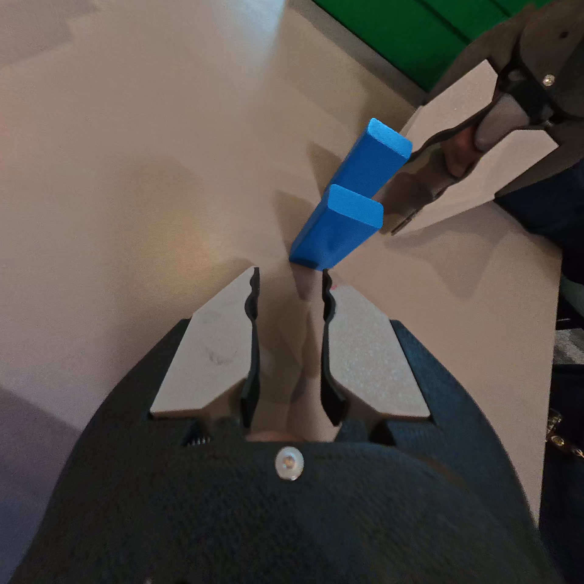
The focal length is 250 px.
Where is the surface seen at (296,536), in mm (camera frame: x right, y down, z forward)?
(1, 41, 41)

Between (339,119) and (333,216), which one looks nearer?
(333,216)

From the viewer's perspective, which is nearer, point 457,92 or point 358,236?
point 358,236

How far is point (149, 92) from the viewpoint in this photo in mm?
168

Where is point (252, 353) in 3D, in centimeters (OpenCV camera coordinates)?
(-1.3, 2.0, 7.9)

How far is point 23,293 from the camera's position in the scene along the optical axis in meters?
0.116

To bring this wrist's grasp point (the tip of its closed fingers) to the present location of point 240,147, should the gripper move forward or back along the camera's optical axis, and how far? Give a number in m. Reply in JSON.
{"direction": "forward", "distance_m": 0.027}

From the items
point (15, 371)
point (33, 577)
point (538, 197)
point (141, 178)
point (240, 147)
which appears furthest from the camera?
point (538, 197)

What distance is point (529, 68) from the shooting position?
14.5 centimetres

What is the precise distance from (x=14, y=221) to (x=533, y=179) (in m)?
0.295

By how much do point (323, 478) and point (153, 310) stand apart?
0.120 meters

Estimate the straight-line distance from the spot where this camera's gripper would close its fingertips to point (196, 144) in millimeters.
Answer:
110

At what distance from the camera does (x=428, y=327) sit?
18.8cm

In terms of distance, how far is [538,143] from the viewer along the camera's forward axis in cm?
15.0

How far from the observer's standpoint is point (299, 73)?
22.2 centimetres

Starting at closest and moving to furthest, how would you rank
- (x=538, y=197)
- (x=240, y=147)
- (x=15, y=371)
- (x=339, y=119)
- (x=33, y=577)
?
(x=33, y=577), (x=15, y=371), (x=240, y=147), (x=339, y=119), (x=538, y=197)

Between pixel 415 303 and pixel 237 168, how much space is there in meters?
0.167

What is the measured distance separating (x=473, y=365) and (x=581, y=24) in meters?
0.214

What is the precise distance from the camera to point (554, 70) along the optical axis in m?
0.142

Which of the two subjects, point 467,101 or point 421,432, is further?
point 467,101

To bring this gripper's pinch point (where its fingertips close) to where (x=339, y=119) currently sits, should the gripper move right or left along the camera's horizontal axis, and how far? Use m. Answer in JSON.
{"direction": "right", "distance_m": 0.043}

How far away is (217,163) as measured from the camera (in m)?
0.170

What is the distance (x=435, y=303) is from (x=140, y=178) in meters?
0.227

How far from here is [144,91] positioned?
16.7 cm

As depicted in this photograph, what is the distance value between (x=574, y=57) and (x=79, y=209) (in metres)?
0.291

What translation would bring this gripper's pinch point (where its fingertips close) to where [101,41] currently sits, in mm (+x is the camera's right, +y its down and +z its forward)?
(-130, -156, 14)

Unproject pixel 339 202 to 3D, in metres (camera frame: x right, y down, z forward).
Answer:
(0.022, -0.042, 0.114)
